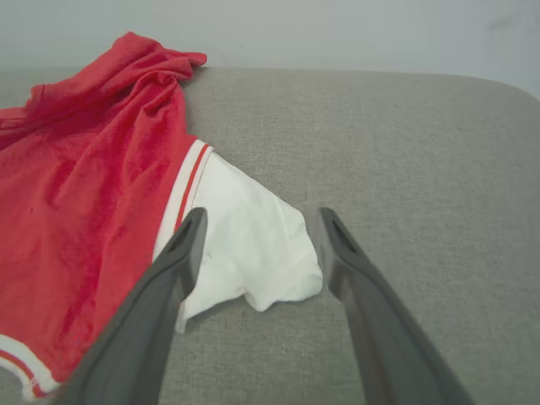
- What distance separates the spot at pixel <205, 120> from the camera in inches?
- approximately 11.0 inches
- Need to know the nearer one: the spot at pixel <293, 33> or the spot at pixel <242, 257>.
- the spot at pixel <242, 257>
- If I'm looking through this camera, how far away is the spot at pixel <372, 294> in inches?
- approximately 2.9 inches
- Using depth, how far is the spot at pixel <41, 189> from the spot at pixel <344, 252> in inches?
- approximately 9.0 inches
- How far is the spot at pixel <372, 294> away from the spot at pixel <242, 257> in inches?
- approximately 4.2 inches
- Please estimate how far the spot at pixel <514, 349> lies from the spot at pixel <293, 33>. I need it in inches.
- approximately 20.2 inches
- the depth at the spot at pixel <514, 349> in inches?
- approximately 6.3 inches
